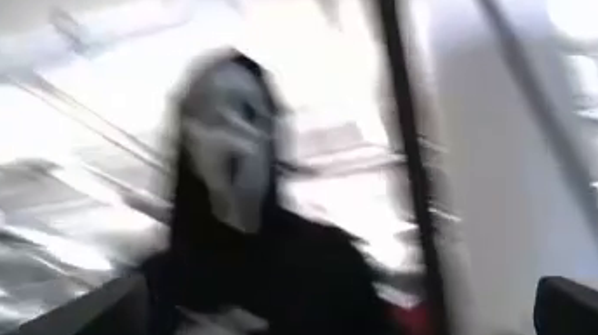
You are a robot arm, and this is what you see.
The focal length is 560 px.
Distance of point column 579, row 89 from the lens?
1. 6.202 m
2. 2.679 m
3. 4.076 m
2
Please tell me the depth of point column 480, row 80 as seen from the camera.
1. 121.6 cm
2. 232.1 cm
2
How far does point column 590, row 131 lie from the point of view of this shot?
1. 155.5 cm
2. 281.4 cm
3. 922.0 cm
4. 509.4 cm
2
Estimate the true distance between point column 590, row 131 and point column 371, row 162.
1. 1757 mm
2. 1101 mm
2
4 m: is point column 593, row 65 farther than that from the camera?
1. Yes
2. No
2
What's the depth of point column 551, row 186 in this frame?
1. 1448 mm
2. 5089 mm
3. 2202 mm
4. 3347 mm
3
